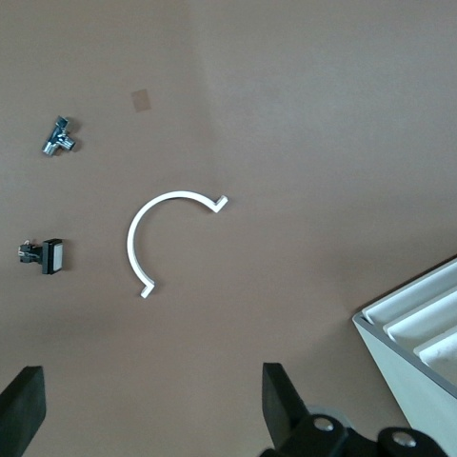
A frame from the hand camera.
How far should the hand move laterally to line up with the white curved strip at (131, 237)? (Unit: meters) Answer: It comes to 0.06 m left.
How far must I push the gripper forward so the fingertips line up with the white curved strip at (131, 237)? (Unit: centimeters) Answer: 40 cm.
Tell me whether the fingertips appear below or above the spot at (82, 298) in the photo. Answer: The fingertips appear below the spot at (82, 298) in the photo.
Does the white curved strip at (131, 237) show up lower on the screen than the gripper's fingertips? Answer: No.
